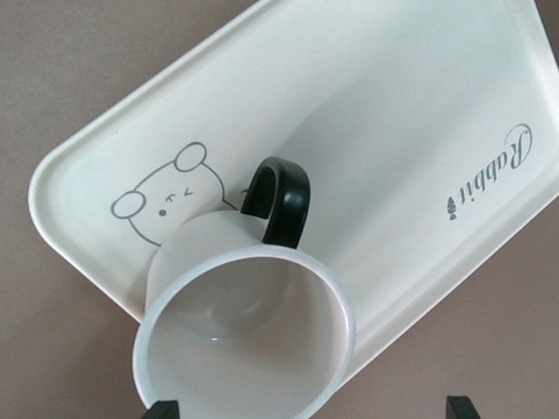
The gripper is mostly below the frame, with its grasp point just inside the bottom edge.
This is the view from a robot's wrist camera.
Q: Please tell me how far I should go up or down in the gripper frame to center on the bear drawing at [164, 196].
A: The gripper should go 7.7 centimetres up.
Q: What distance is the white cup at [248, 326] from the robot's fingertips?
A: Around 12.9 centimetres to the white cup at [248, 326].
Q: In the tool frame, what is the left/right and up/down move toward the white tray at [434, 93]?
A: Move the gripper 6.7 centimetres right and 14.3 centimetres up.
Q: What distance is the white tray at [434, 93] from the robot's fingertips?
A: Around 20.8 centimetres to the white tray at [434, 93].
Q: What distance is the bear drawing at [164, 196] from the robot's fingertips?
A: Around 14.6 centimetres to the bear drawing at [164, 196].
